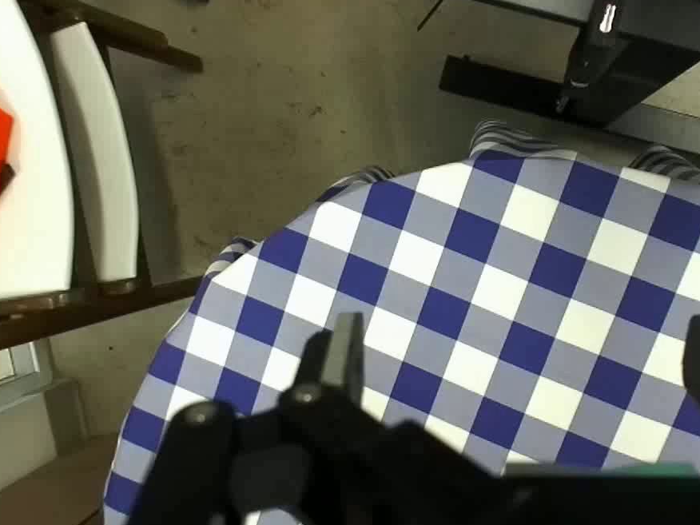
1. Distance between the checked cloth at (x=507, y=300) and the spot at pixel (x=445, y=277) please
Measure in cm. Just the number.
6.4
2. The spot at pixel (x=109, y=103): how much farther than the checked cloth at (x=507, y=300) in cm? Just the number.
51.9
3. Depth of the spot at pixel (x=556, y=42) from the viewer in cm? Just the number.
130.8
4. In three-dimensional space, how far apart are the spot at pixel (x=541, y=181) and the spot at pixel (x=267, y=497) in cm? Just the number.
49.4
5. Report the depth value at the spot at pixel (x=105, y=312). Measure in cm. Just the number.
107.8
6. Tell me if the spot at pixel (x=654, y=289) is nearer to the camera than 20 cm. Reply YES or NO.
NO.
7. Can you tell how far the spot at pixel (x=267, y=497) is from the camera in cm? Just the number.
11.4
